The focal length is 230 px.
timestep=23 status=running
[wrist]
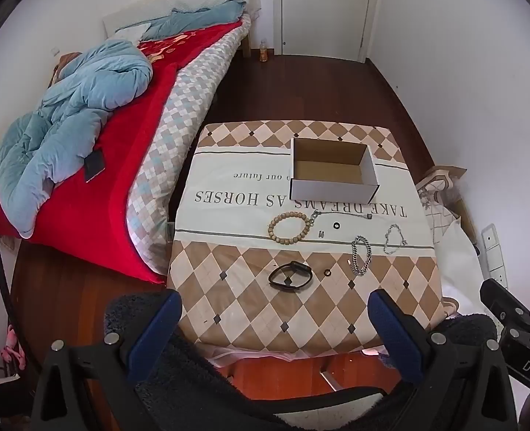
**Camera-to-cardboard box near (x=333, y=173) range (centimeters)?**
~51.3 cm

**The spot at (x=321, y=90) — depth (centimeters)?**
~149.4 cm

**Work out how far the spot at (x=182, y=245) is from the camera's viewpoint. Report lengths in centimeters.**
~44.4 cm

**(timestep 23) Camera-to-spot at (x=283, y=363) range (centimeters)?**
~67.6 cm

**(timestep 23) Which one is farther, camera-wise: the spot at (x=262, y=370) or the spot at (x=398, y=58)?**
the spot at (x=398, y=58)

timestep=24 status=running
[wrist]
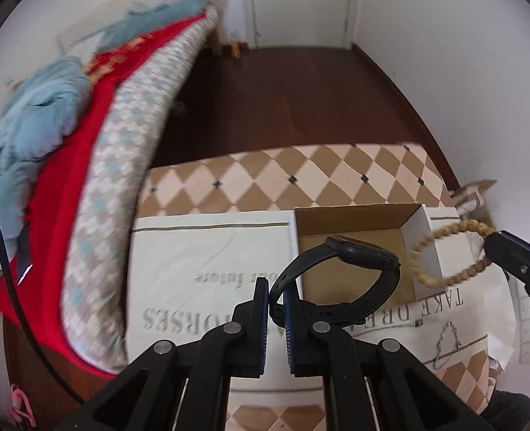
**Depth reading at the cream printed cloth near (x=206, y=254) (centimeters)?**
~30.6 cm

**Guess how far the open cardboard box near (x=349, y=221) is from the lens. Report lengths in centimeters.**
~28.0 cm

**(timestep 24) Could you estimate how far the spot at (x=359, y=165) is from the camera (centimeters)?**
~36.3 cm

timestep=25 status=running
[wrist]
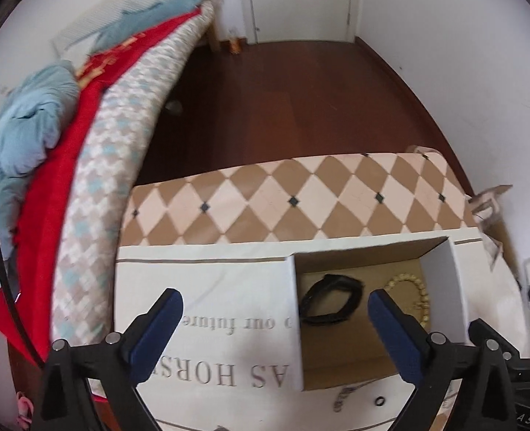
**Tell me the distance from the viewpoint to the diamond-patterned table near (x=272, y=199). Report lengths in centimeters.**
~30.0 cm

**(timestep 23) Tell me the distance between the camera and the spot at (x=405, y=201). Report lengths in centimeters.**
~47.1 cm

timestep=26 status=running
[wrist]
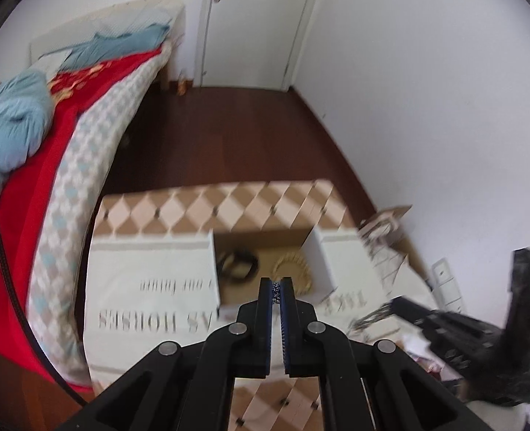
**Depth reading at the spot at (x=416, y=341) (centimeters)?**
~55.4 cm

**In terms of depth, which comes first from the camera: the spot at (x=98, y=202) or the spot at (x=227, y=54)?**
the spot at (x=98, y=202)

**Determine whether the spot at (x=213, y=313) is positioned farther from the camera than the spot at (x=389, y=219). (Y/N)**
N

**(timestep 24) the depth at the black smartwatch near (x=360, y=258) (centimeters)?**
~10.7 cm

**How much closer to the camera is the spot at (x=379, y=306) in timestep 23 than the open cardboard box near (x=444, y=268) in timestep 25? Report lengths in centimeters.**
9.4 cm

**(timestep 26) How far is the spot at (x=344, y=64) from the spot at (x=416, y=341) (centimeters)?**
~158.9 cm

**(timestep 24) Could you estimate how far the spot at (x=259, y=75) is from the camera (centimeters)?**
~134.8 cm

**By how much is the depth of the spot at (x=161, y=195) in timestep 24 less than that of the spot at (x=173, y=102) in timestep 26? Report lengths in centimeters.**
123.3 cm

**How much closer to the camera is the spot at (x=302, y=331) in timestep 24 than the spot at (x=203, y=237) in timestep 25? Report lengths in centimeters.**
21.1 cm

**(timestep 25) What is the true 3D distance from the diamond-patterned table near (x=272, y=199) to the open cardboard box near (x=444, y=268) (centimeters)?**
~23.4 cm

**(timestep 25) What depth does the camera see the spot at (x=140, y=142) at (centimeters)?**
~45.0 cm

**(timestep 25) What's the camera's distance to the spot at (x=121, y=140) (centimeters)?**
~41.3 cm

